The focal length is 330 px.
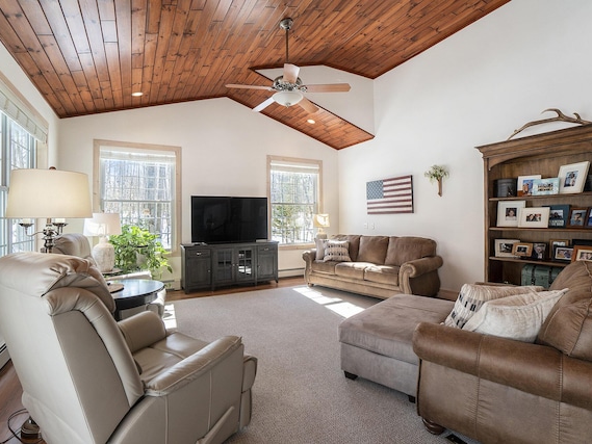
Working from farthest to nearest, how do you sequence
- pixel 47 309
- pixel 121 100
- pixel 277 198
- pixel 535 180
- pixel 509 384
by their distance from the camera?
1. pixel 277 198
2. pixel 121 100
3. pixel 535 180
4. pixel 509 384
5. pixel 47 309

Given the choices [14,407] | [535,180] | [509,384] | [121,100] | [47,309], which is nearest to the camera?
[47,309]

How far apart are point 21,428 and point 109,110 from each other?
15.4 feet

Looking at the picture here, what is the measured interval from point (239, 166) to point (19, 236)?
11.6ft

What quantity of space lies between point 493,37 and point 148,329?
512 cm

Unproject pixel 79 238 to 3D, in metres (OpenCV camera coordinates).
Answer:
(-2.42, 0.19, 3.71)

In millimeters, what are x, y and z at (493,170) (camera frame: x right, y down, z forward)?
(2481, -653, 4133)

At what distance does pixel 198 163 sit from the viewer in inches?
233

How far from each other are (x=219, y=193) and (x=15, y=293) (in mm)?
4934

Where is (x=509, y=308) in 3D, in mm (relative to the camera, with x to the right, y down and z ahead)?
(1084, 439, 1673)

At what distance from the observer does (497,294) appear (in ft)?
6.23

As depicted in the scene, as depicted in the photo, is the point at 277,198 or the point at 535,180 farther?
the point at 277,198

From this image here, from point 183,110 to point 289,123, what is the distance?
2.05 metres

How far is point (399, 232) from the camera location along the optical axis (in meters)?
5.78

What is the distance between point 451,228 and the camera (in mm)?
4876

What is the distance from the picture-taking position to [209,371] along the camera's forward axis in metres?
1.52

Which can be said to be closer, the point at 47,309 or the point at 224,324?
the point at 47,309

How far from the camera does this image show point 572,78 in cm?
355

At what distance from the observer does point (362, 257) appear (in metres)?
5.79

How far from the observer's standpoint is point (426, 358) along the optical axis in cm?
179

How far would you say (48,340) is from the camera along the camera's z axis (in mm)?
1136

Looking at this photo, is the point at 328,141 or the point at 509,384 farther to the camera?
the point at 328,141

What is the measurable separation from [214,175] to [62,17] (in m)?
3.54
